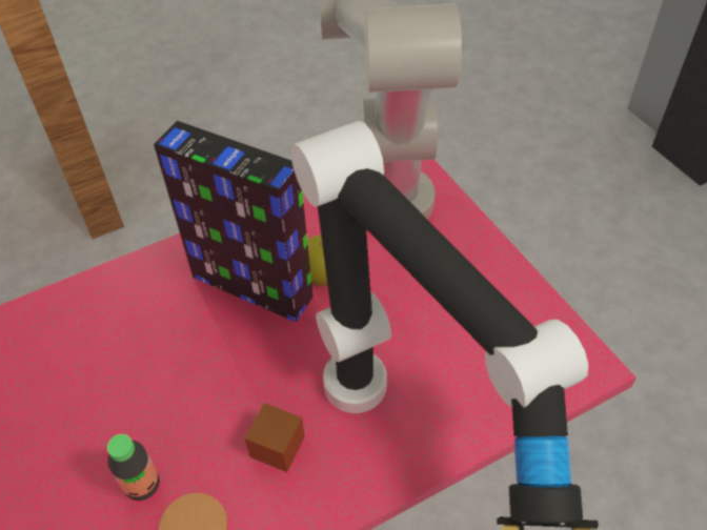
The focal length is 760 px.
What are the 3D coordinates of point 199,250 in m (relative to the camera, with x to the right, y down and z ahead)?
(-0.235, -0.022, 1.142)

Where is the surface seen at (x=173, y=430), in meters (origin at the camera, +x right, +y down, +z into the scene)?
(-0.252, 0.232, 1.046)

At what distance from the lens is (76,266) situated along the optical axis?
8.069ft

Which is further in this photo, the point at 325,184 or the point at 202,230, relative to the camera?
the point at 202,230

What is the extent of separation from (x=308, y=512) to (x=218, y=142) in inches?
19.55

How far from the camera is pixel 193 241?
3.709 ft

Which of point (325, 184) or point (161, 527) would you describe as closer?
point (325, 184)

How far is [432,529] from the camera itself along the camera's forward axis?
1899 mm

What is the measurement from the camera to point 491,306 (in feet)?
2.437

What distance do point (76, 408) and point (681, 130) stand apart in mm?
2249

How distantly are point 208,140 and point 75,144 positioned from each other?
141.5 cm

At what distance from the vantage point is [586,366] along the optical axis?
74.5 centimetres

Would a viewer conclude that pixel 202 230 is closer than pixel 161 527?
No

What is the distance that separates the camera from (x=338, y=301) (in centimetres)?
90.0

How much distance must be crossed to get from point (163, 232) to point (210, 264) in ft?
4.787

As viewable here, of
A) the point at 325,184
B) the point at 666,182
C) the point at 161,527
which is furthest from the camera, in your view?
the point at 666,182

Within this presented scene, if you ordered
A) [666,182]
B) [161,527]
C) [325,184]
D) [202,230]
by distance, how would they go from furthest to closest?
[666,182] → [202,230] → [161,527] → [325,184]

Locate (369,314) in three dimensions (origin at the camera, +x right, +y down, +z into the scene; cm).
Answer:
(2.0, 6.2, 93.3)

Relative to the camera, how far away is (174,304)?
3.885ft

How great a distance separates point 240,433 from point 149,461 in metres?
0.136

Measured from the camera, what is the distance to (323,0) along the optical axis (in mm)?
1246

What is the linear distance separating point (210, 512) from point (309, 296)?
35.9 centimetres

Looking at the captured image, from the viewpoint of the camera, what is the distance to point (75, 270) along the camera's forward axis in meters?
2.448
